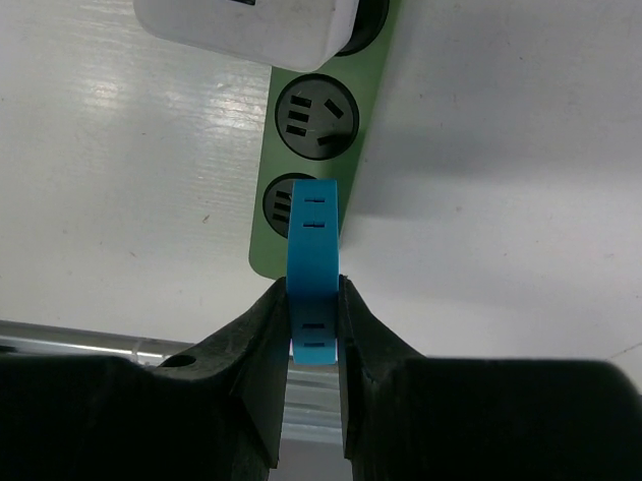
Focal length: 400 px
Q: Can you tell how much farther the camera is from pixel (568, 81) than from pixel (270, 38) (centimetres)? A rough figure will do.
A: 8 centimetres
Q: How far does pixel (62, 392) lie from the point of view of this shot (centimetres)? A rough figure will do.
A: 3 centimetres
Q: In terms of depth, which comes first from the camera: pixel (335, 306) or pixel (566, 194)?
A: Pixel (335, 306)
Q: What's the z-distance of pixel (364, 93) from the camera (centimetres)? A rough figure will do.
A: 17 centimetres
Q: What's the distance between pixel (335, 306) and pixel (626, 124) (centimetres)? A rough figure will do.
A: 18 centimetres
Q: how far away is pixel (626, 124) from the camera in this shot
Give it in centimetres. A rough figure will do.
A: 19 centimetres
